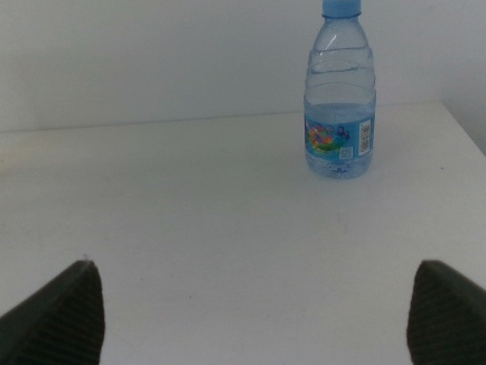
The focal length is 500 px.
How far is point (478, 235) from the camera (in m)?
0.393
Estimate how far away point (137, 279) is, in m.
0.385
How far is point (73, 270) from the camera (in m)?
0.109
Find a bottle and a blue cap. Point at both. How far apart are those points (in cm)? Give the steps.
Bottle: pixel (339, 94), depth: about 45.1 cm
Blue cap: pixel (339, 2), depth: about 42.7 cm
Offset in the image plane: about 7.4 cm
Depth offset = 45.1 - 42.7 = 2.4 cm
Distance = sqrt(offset in the image plane^2 + depth offset^2) = sqrt(7.4^2 + 2.4^2) = 7.8 cm
